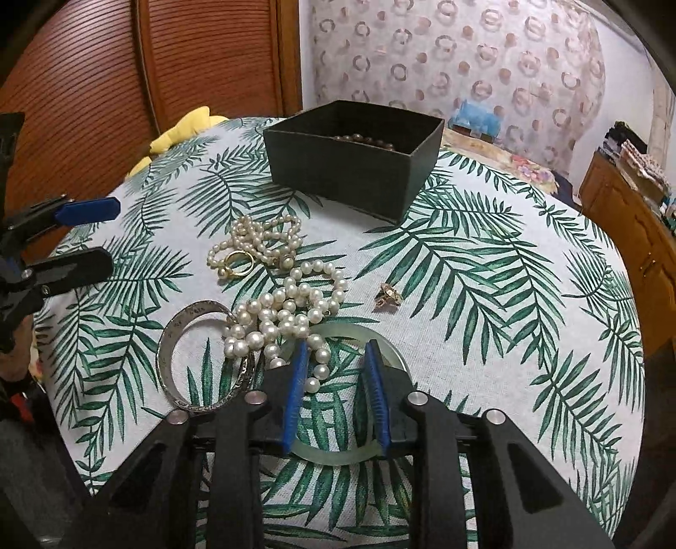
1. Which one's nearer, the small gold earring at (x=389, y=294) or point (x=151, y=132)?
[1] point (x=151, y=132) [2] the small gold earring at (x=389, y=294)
[2]
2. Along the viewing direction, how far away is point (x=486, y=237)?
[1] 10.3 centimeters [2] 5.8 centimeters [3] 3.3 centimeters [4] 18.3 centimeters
[4]
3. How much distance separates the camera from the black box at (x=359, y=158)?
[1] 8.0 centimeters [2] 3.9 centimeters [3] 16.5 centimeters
[3]
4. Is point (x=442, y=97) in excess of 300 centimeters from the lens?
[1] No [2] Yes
[1]
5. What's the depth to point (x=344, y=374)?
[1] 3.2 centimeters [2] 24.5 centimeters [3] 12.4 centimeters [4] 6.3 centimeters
[3]
